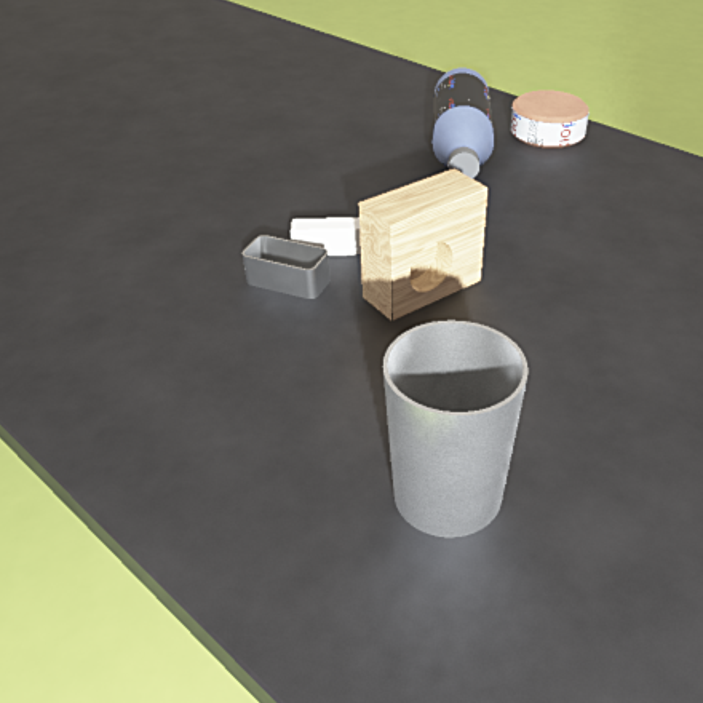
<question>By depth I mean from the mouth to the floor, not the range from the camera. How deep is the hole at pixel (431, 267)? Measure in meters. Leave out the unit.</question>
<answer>0.020</answer>
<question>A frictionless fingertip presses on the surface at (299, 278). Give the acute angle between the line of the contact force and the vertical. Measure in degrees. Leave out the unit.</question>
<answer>90</answer>
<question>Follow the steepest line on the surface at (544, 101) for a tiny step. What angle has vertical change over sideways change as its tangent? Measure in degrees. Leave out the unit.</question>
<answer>0</answer>
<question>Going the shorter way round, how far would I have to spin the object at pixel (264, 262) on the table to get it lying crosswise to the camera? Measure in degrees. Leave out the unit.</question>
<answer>24</answer>
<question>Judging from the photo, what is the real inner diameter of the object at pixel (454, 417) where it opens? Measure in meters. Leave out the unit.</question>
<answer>0.072</answer>
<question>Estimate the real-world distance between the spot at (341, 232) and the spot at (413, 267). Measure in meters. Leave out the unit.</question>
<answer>0.084</answer>
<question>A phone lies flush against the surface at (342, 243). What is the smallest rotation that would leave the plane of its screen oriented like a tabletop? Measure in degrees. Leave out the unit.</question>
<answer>90</answer>
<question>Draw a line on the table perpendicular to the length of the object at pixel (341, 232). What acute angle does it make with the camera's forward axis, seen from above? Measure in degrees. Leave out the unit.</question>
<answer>0</answer>
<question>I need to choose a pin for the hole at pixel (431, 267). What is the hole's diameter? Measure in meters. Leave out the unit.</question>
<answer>0.044</answer>
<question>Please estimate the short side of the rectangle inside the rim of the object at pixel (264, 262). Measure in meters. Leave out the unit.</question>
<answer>0.032</answer>
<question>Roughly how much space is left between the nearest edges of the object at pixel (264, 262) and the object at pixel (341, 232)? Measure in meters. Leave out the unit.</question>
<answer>0.017</answer>
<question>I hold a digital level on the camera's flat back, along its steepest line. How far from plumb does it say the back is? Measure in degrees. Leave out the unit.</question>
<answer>40</answer>
